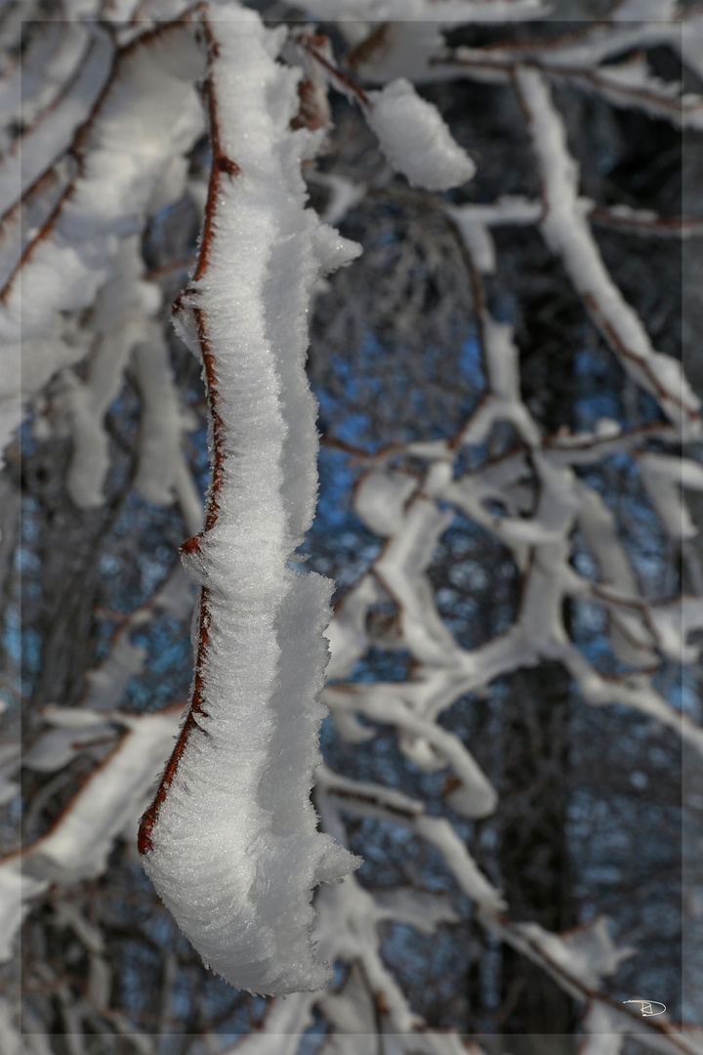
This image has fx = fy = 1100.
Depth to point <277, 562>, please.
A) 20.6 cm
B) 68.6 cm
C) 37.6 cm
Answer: A
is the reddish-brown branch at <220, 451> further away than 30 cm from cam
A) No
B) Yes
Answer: A
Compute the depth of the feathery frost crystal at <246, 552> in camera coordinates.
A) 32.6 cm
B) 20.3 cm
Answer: B
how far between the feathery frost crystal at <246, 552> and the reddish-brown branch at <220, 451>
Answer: 2.1 cm
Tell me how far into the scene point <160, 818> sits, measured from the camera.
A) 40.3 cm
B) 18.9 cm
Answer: B
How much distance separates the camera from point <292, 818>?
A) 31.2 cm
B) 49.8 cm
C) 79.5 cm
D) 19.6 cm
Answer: D
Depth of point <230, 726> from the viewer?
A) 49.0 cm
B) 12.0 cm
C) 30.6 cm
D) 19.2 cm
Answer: D
